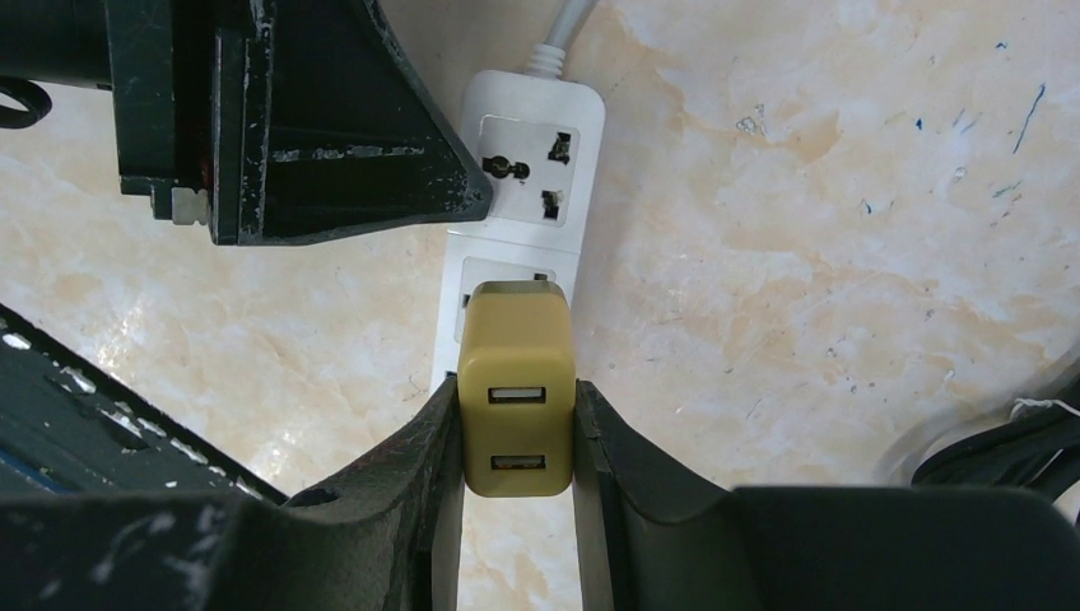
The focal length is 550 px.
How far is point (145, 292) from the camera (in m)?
0.244
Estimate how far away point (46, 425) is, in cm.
26.4
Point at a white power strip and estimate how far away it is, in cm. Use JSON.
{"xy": [530, 117], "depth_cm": 18.4}
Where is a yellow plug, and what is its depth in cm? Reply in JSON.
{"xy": [515, 363], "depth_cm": 11.7}
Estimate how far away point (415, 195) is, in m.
0.168
